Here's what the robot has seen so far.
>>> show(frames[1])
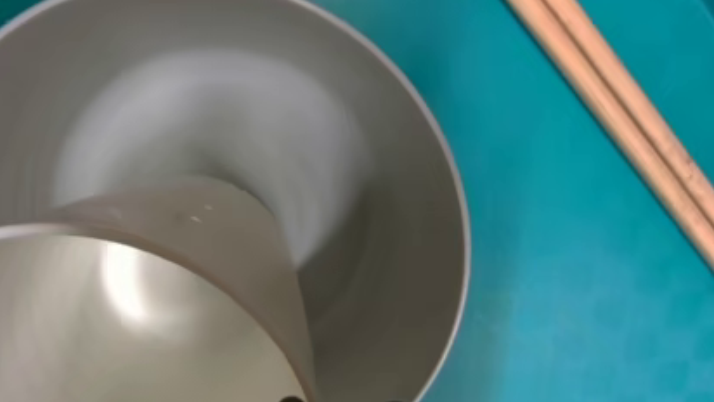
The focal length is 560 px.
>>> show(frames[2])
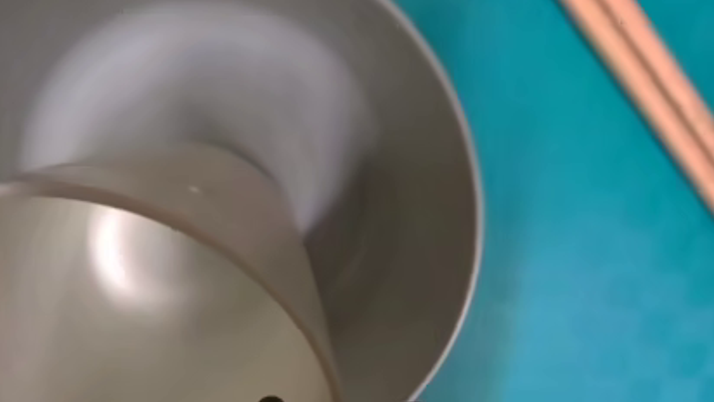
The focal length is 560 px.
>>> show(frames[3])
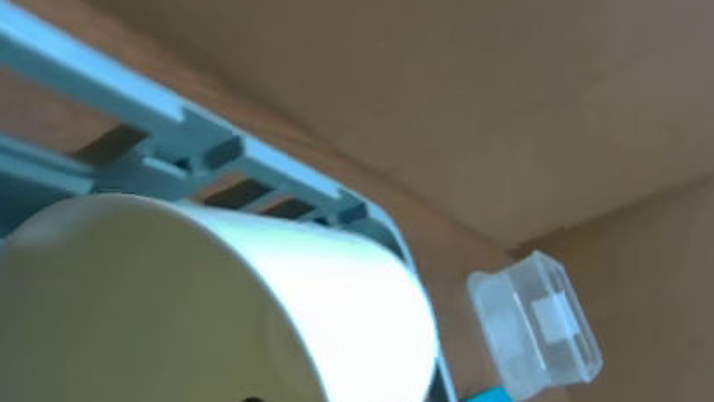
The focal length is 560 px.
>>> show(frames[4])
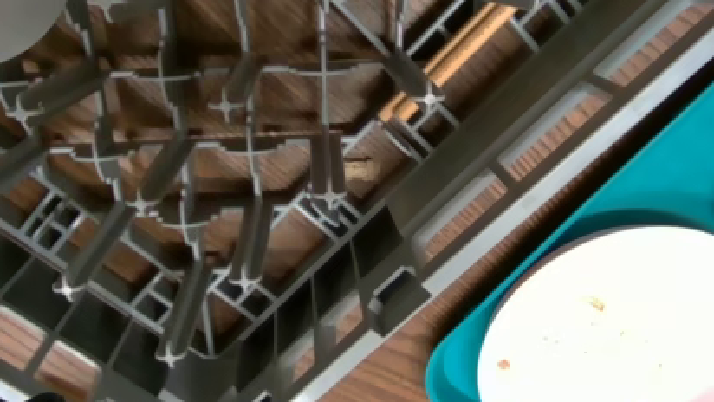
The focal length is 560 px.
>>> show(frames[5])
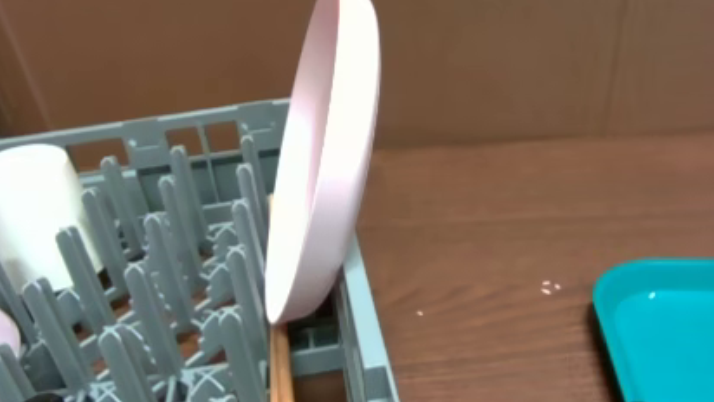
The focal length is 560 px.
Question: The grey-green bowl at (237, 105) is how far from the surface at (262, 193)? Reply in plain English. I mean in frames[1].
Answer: Roughly 0.026 m in a straight line.

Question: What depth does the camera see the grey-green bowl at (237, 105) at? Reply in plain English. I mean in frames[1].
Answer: It's 0.152 m away.

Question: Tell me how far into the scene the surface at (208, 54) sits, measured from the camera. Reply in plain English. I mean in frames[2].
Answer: Around 0.143 m.

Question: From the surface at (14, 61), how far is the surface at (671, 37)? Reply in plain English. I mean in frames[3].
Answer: 0.571 m or so.

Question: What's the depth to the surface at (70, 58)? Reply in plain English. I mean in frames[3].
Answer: Approximately 0.138 m.

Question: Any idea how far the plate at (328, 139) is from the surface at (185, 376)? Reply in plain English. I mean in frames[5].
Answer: ~0.174 m

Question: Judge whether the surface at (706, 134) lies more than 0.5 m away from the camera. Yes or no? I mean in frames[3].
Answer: yes

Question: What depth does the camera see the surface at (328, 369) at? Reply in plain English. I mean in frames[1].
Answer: Maybe 0.155 m.

